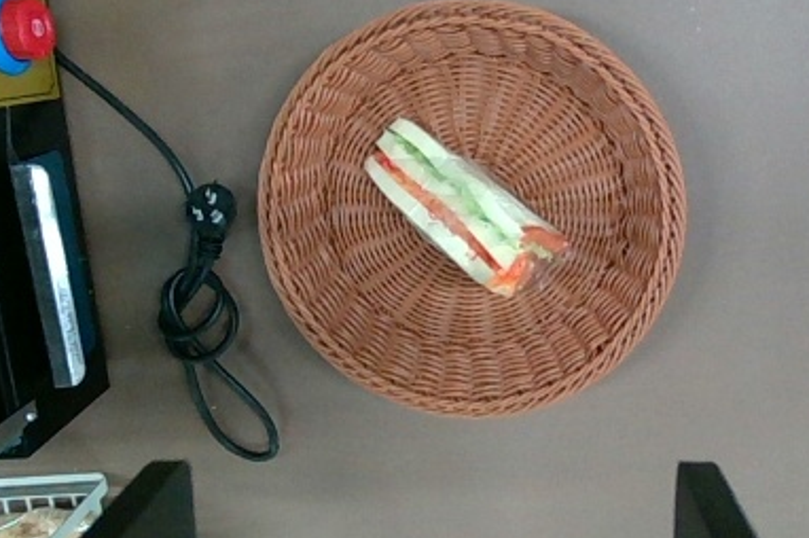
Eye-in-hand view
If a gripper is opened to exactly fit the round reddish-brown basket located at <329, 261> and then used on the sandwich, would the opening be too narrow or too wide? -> Too wide
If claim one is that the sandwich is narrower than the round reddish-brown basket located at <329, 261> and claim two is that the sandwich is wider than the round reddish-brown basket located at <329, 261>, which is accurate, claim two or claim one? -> Claim one
